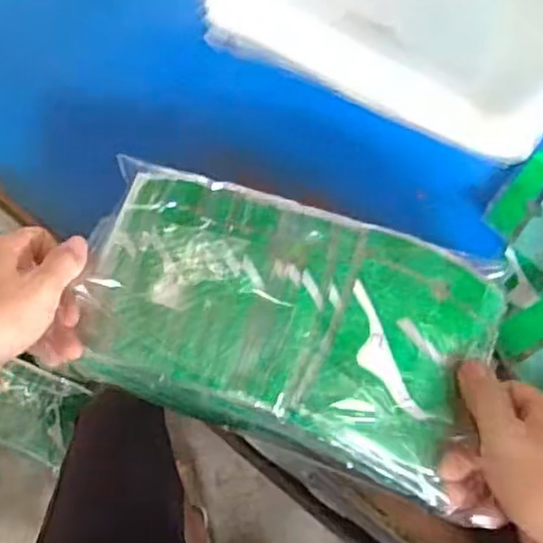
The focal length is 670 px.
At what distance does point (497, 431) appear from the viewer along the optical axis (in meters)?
0.399

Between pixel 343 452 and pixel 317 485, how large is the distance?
0.079 metres

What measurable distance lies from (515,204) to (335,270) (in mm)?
220

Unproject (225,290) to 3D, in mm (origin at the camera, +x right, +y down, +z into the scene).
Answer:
(-29, 12, 402)

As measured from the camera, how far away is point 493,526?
0.397 meters

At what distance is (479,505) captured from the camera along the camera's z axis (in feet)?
1.314

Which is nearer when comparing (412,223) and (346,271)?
(346,271)

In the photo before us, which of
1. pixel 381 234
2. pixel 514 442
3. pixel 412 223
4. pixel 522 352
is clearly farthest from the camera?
pixel 412 223

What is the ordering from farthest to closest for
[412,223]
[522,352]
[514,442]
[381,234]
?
1. [412,223]
2. [522,352]
3. [381,234]
4. [514,442]

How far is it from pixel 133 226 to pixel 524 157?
13.57 inches

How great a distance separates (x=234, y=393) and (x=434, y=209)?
258 mm

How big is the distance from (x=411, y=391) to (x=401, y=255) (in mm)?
85

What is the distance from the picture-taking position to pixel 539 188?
580mm

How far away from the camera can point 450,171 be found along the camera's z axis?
57.7 centimetres

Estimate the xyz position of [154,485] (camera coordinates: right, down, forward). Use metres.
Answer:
(-0.118, 0.216, 0.660)

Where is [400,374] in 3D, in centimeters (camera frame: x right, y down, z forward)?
(7.3, 6.1, 40.9)

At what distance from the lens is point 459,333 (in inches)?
17.26

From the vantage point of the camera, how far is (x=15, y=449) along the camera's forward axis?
107.8cm

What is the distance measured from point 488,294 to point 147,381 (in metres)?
0.223

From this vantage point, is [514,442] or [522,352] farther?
[522,352]

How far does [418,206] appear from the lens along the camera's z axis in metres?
0.562

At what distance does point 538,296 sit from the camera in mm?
527

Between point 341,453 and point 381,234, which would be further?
point 381,234
